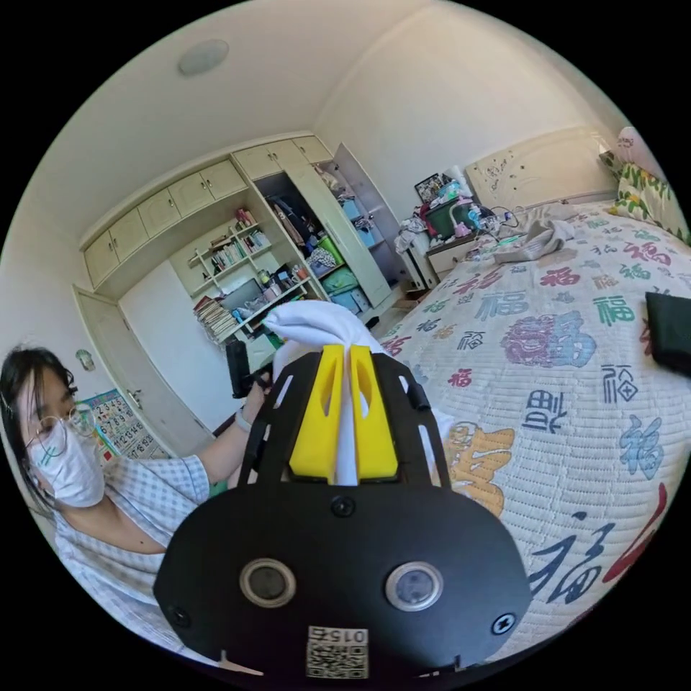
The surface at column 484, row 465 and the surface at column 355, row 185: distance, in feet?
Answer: 9.5 feet
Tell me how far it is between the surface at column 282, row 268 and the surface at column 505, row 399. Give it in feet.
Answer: 7.7 feet
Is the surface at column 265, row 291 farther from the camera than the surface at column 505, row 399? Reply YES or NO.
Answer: YES
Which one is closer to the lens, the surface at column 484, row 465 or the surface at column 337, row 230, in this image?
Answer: the surface at column 484, row 465
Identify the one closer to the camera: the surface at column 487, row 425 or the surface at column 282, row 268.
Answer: the surface at column 487, row 425
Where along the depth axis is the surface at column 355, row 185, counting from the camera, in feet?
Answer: 6.7 feet
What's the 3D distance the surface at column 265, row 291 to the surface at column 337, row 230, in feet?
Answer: 3.4 feet
